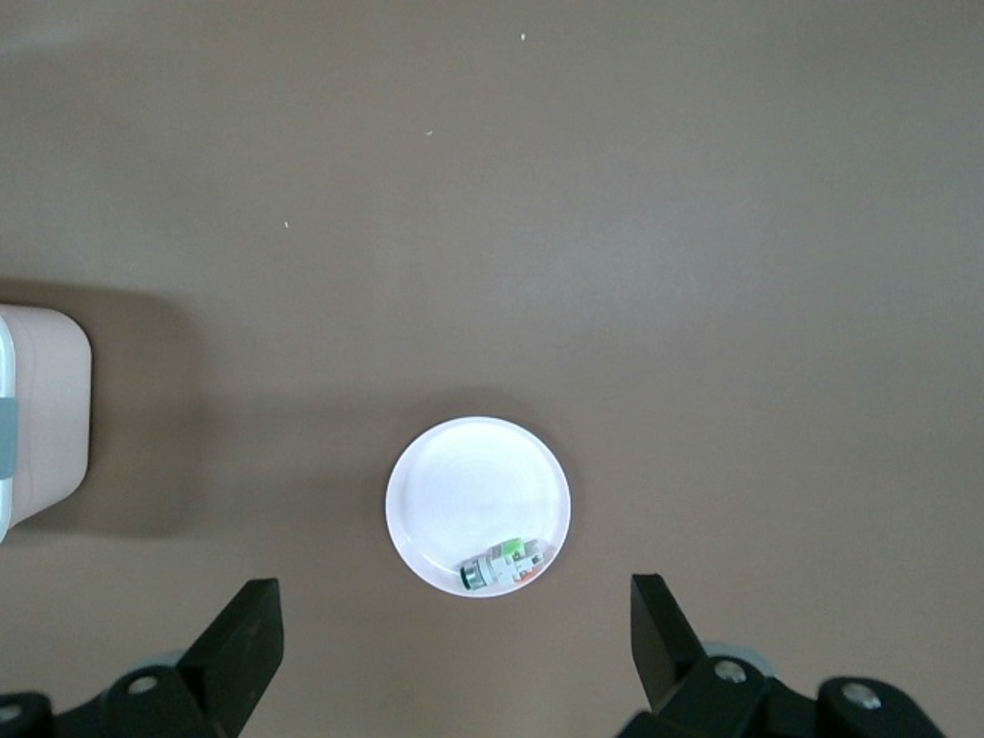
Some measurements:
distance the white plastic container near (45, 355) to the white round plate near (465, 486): 39.5 centimeters.
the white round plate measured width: 18.4 centimeters.
